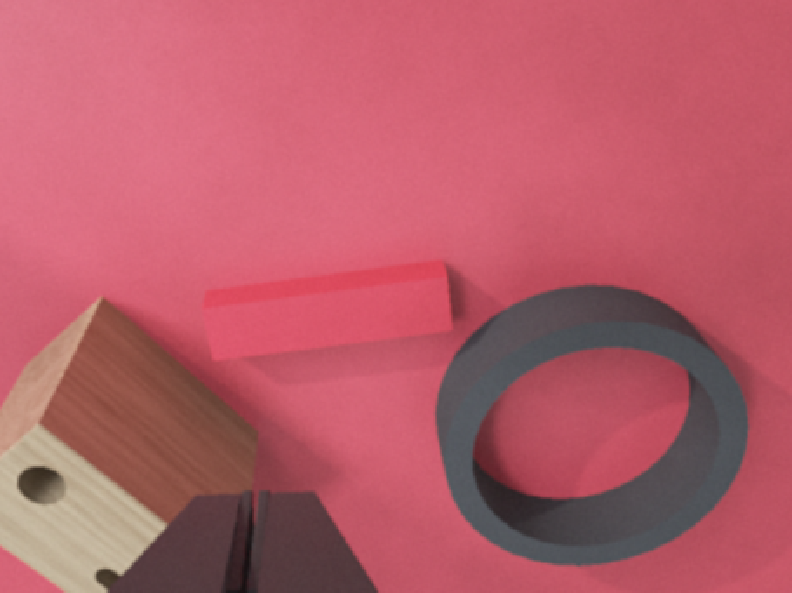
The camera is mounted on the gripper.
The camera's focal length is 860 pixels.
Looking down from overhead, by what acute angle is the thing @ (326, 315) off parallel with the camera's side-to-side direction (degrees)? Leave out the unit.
6

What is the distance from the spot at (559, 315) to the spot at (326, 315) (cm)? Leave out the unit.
6.9

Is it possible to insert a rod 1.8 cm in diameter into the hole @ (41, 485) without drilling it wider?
No

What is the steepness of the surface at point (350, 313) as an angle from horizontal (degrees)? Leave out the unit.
0

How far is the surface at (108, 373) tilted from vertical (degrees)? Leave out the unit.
0

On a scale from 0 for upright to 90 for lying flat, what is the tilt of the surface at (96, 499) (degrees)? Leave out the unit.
90

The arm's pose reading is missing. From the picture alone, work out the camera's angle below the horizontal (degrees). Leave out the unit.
63

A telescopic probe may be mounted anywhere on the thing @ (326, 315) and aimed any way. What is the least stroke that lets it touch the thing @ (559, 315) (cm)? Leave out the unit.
1.2

